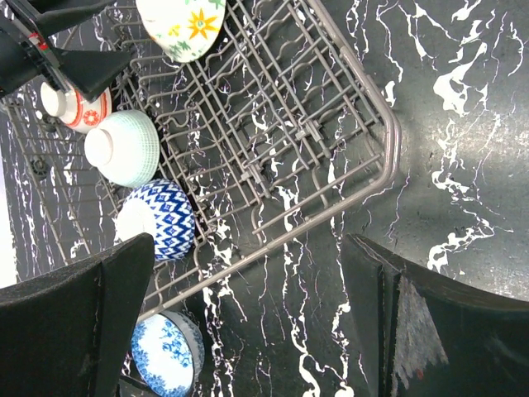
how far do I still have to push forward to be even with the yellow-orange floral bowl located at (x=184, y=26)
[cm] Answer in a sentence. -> To be level with the yellow-orange floral bowl located at (x=184, y=26), the gripper must still advance 29.7cm.
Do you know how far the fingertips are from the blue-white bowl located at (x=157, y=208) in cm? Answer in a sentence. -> The distance separating the blue-white bowl located at (x=157, y=208) from the fingertips is 28.3cm.
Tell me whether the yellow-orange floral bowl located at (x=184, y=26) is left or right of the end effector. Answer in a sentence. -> To bring the tool in line with the yellow-orange floral bowl located at (x=184, y=26), nudge it left.
